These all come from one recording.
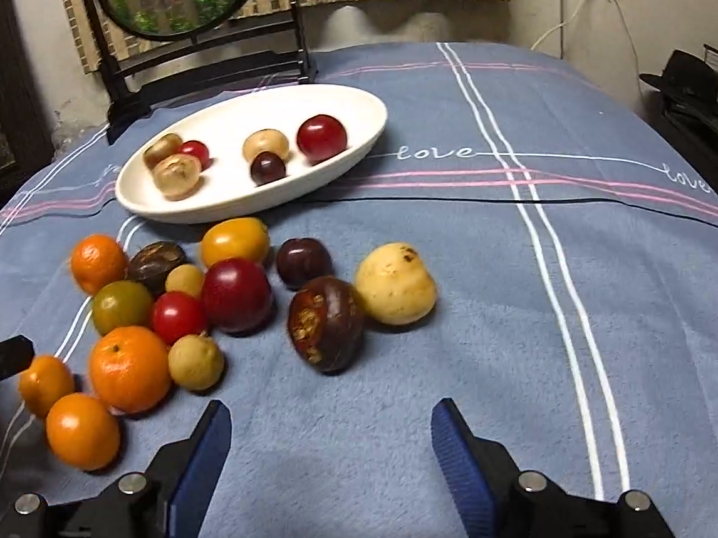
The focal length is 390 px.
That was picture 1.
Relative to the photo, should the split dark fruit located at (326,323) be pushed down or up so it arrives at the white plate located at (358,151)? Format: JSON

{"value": "up"}

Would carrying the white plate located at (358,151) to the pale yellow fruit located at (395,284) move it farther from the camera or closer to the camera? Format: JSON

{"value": "closer"}

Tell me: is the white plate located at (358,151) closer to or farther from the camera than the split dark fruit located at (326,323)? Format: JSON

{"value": "farther"}

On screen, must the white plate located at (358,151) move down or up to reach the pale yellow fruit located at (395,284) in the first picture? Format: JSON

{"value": "down"}

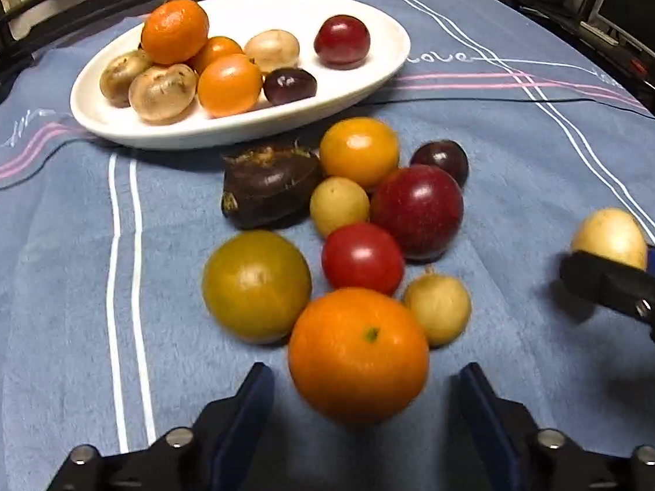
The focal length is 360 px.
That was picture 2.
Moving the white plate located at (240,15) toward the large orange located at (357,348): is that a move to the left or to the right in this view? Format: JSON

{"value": "right"}

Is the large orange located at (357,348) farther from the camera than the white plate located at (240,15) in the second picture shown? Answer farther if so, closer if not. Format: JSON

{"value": "closer"}

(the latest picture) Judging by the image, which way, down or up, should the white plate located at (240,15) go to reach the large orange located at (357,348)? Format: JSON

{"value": "down"}

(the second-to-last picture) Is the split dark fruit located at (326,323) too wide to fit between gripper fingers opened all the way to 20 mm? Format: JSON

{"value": true}

